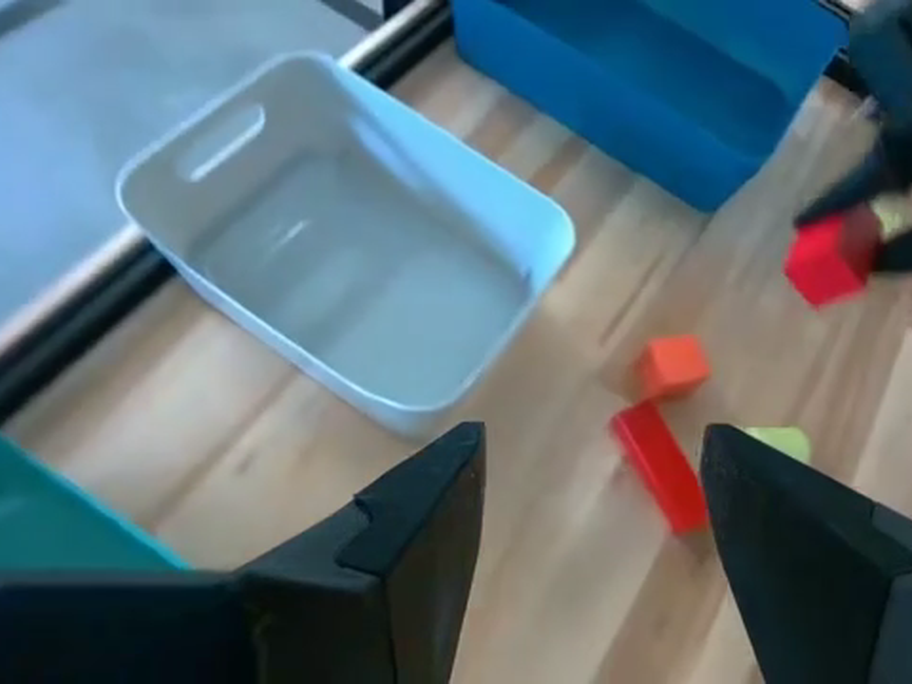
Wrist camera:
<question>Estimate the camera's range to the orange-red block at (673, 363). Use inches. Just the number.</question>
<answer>14.1</answer>
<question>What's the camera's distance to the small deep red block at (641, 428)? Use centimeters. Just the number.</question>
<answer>35.5</answer>
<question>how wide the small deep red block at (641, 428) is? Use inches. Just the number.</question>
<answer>1.1</answer>
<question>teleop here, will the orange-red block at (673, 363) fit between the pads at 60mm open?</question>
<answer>Yes.</answer>
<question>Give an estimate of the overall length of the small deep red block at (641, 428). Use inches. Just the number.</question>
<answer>3.0</answer>
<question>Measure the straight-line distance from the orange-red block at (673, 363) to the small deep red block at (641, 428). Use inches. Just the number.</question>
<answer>1.6</answer>
